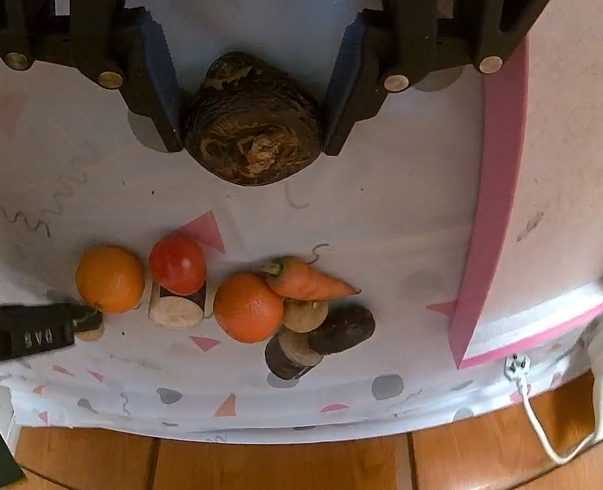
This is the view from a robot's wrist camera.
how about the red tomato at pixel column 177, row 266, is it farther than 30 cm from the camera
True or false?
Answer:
false
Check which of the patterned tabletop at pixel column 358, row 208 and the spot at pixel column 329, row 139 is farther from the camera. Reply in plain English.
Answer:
My answer is the patterned tabletop at pixel column 358, row 208.
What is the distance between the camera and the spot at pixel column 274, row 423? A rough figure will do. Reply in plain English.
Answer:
Somewhere near 37 cm.
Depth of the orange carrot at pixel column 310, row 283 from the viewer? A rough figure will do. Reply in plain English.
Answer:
I'd say 17 cm.
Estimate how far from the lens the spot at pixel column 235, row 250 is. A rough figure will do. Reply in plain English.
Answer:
Its depth is about 17 cm.
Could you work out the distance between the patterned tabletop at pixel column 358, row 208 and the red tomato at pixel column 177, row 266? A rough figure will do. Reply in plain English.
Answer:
They're about 9 cm apart.
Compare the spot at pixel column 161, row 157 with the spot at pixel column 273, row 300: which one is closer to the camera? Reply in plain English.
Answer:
Should be the spot at pixel column 161, row 157.
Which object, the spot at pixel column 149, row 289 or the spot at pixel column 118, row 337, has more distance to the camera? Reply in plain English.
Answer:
The spot at pixel column 118, row 337 is the farther one.
